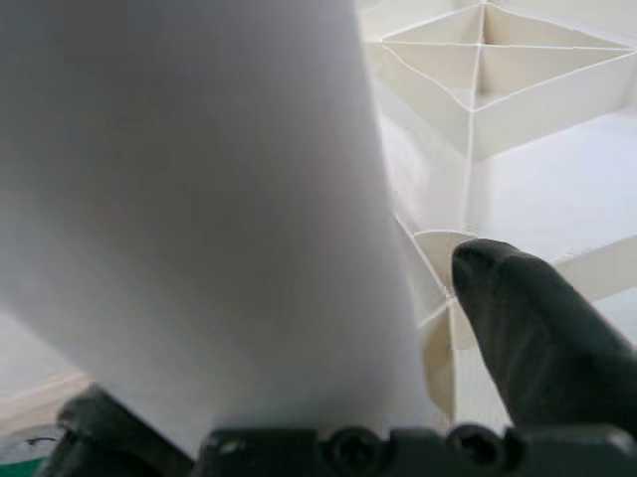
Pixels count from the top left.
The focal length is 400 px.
The real-world distance between the point at (351, 294) and the point at (106, 223) is approximately 52 mm.
Looking through the camera, the point at (84, 234) is about 79 mm away.
Judging by eye, the point at (257, 151) is 86 mm from the camera.
The range from the camera to the point at (217, 109) is 82 mm.
